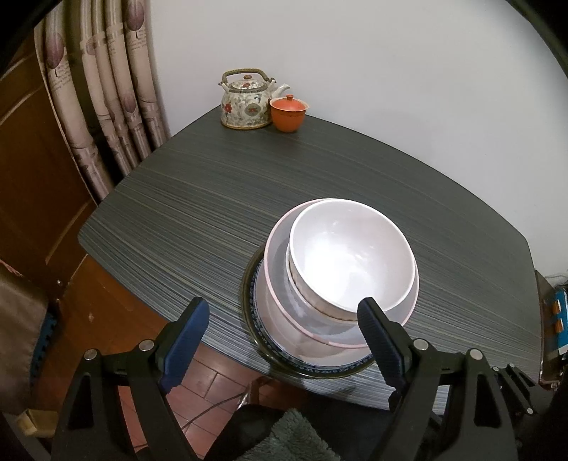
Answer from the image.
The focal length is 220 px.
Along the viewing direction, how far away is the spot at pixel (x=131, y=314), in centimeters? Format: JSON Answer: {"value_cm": 83.5}
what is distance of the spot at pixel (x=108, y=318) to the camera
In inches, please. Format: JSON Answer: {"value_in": 31.4}
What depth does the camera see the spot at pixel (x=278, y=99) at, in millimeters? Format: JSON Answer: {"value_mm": 514}
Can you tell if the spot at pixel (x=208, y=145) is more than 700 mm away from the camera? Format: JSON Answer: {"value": false}
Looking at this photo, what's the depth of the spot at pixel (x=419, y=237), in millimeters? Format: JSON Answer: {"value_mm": 362}
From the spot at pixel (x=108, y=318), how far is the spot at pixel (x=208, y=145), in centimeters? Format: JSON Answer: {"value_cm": 99.0}
